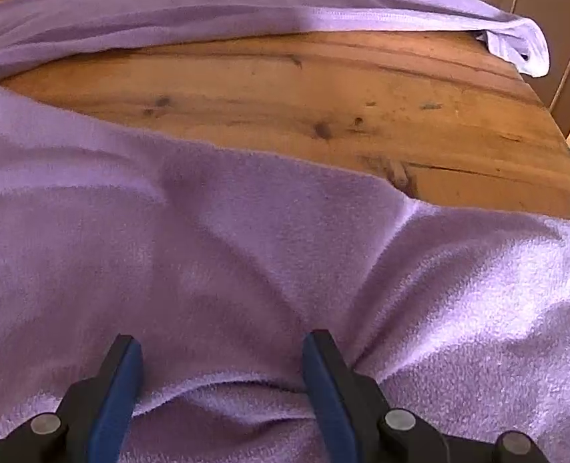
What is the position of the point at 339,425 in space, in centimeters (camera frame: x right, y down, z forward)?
(1.3, 4.3, 8.5)

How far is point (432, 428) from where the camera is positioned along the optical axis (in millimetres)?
77

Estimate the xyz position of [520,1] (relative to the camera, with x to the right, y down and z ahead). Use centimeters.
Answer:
(94.2, -86.8, 120.5)

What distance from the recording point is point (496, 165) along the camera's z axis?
0.679 ft

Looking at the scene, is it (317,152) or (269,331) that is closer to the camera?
(269,331)

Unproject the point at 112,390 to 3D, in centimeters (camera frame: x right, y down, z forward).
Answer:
(-4.0, 3.8, 8.6)

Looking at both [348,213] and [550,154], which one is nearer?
[348,213]

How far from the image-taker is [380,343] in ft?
0.431

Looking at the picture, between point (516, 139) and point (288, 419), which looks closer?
point (288, 419)

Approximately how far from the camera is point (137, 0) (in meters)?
0.316

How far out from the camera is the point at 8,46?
0.250 metres

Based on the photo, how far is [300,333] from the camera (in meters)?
0.134

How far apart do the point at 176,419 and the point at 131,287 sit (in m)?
0.051

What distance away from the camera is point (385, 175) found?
7.57 inches

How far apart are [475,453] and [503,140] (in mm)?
203

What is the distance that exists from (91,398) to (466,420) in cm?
11.5

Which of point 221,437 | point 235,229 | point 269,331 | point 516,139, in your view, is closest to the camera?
point 221,437

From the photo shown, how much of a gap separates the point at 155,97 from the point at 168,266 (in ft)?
0.409

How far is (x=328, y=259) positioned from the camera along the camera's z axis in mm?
150

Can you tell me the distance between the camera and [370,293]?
14.2cm

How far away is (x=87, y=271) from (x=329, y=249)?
0.303ft

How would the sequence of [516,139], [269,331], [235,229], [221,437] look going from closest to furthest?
[221,437] → [269,331] → [235,229] → [516,139]

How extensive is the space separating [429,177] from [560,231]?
7.3 cm
